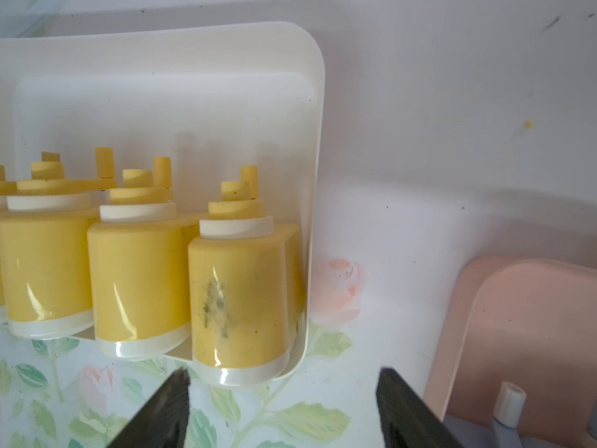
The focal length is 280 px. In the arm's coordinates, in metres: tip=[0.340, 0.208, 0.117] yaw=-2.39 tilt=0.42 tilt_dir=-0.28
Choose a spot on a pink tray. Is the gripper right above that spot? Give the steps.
Pink tray: at (581, 333)
Going straight down, the gripper lands at: (318, 279)
Gap right in the image ~ 0.154 m
Gap up in the image ~ -0.018 m
Image right, in the arm's axes = (cos(yaw), sin(yaw)) = (cos(-2.39), sin(-2.39)) = (-0.731, -0.683)
Image up, in the arm's axes = (-sin(yaw), cos(yaw)) = (0.683, -0.731)
Move = gap right * image right + gap up * image up = 0.154 * (-0.731, -0.683) + (-0.018) * (0.683, -0.731) = (-0.125, -0.092) m
Target = tip + move = (0.340, 0.208) + (-0.125, -0.092) = (0.215, 0.116) m
Distance to move = sqrt((-0.125)**2 + (-0.092)**2) = 0.155 m
Lined up (within 0.02 m)? 0.155 >= 0.02, so no
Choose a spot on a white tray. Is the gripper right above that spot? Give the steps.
White tray: at (207, 96)
Going straight down, the gripper lands at: (318, 279)
Gap right in the image ~ -0.080 m
Gap up in the image ~ 0.118 m
Image right, in the arm's axes = (cos(yaw), sin(yaw)) = (cos(-2.39), sin(-2.39)) = (-0.731, -0.683)
Image up, in the arm's axes = (-sin(yaw), cos(yaw)) = (0.683, -0.731)
Move = gap right * image right + gap up * image up = -0.080 * (-0.731, -0.683) + 0.118 * (0.683, -0.731) = (0.139, -0.032) m
Target = tip + move = (0.340, 0.208) + (0.139, -0.032) = (0.479, 0.176) m
Distance to move = sqrt(0.139**2 + (-0.032)**2) = 0.143 m
Lined up (within 0.02 m)? 0.143 >= 0.02, so no
